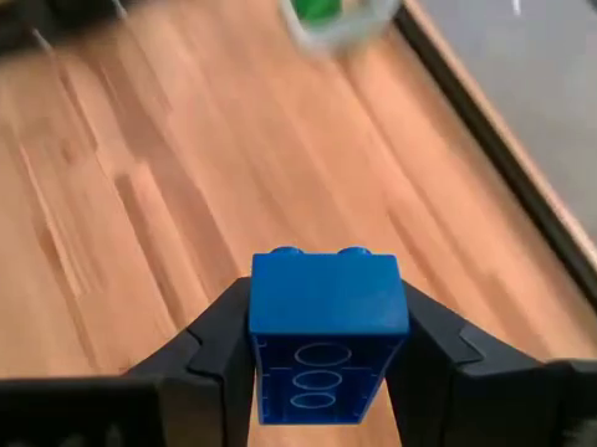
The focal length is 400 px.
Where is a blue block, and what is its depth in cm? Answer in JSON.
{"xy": [327, 324], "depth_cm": 8.0}
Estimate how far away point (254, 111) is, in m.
0.50
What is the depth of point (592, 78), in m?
1.48
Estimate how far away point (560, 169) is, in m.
1.38
